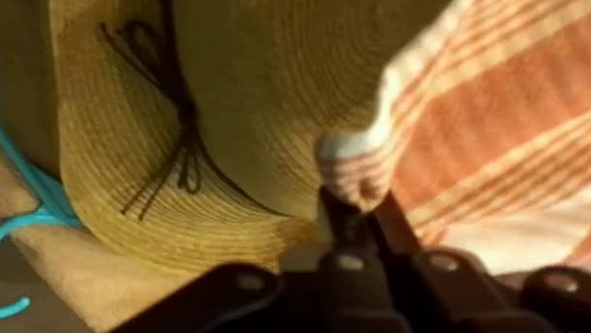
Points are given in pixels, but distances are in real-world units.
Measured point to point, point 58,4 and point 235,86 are nine centimetres apart.
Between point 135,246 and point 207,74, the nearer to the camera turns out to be point 207,74.
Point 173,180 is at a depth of thirty-seven centimetres.
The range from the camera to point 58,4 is thirty centimetres.
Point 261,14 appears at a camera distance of twenty-eight centimetres.
